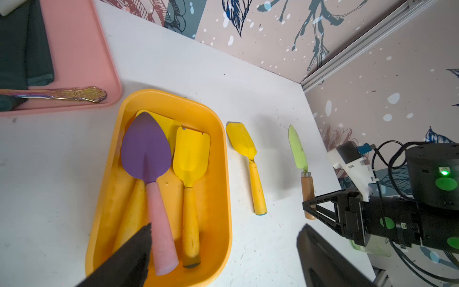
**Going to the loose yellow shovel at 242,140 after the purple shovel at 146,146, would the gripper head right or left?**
right

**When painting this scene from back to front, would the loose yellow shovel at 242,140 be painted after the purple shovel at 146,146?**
no

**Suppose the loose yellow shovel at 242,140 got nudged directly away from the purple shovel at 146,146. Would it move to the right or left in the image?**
right

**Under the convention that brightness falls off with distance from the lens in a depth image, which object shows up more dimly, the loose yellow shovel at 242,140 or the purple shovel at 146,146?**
the loose yellow shovel

